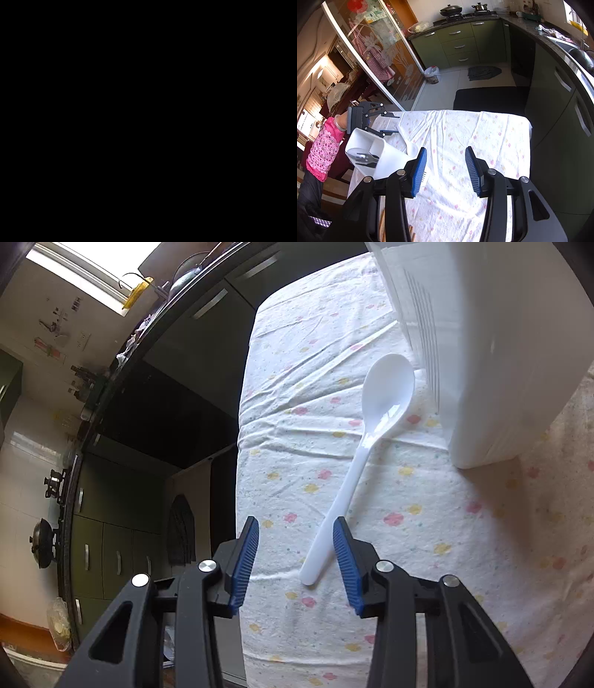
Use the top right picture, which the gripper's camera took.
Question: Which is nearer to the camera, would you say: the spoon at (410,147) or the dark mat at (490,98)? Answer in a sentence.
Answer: It's the spoon.

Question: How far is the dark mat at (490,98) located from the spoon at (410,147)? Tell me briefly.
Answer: 112 centimeters

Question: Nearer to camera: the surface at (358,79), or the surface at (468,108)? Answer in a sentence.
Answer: The surface at (468,108) is closer.

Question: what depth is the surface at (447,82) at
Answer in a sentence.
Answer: It's 163 centimeters away.

